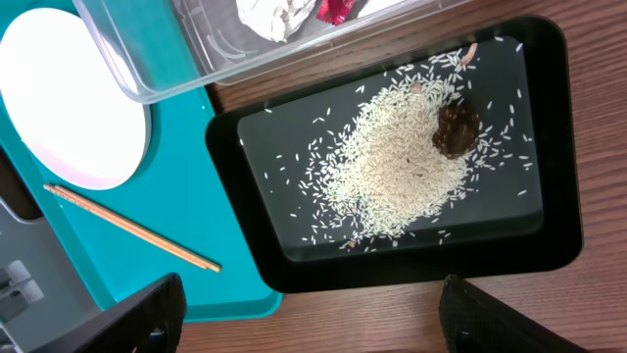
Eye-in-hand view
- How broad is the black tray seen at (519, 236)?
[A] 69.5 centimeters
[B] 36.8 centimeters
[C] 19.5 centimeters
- [C] 19.5 centimeters
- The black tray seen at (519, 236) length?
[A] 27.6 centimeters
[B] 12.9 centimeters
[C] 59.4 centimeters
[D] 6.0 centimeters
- [A] 27.6 centimeters
